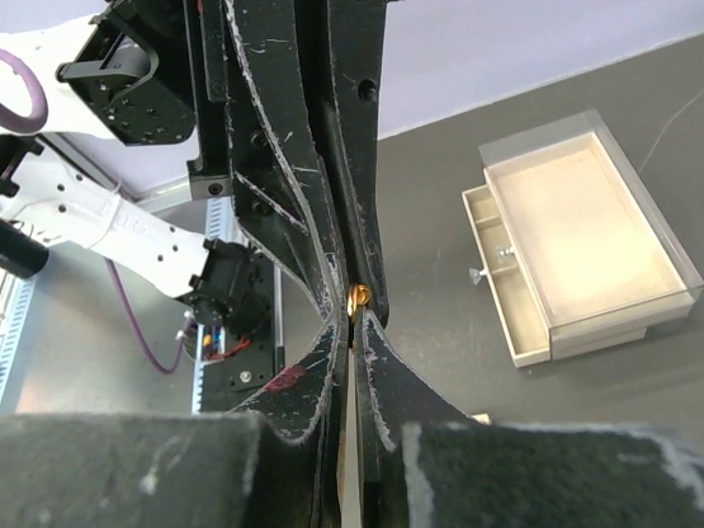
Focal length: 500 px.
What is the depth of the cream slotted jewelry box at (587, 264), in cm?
55.7
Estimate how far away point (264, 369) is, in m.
0.621
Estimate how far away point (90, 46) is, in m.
0.286
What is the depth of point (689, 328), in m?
0.499
